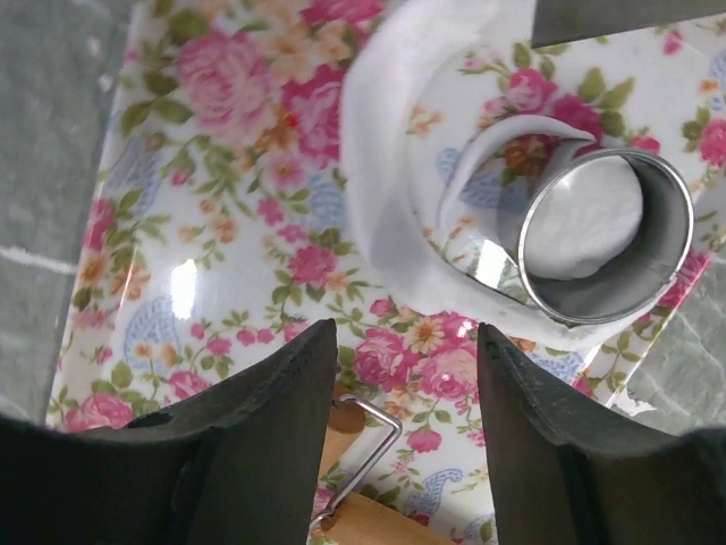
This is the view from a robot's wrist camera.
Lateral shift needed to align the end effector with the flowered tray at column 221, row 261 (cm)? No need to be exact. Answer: left by 7 centimeters
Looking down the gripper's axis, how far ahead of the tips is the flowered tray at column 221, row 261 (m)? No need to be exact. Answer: 0.04 meters
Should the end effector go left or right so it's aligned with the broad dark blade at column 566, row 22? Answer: right
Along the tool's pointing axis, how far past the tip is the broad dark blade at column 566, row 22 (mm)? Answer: 37 millimeters
